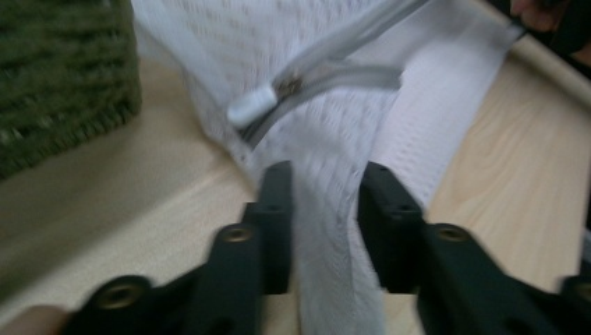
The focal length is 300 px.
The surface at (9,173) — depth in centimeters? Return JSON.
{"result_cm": 9.2}
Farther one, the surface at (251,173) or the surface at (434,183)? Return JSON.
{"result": "surface at (434,183)"}
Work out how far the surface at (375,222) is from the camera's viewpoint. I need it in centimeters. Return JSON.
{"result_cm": 7.9}
